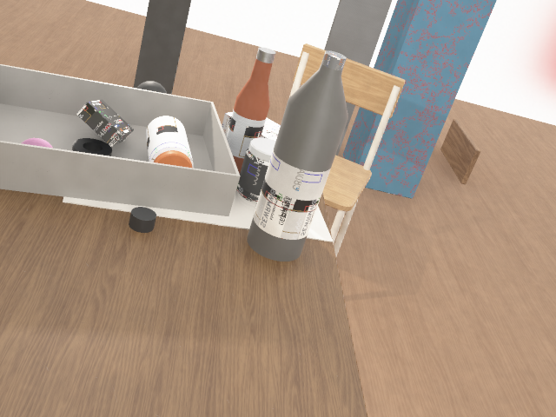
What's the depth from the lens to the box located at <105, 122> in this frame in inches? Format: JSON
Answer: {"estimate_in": 43}
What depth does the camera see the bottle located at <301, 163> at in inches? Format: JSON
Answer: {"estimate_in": 36}
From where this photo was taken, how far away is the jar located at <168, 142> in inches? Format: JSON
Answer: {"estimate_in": 43}
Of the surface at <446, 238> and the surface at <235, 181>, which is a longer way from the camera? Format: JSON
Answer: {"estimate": "surface at <446, 238>"}
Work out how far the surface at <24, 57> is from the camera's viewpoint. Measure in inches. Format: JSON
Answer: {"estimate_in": 156}
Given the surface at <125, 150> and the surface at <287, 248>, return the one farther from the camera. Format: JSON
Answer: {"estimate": "surface at <125, 150>"}
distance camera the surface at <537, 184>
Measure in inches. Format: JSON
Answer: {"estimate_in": 178}
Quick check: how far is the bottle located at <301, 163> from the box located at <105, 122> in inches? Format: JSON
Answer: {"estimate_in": 15}
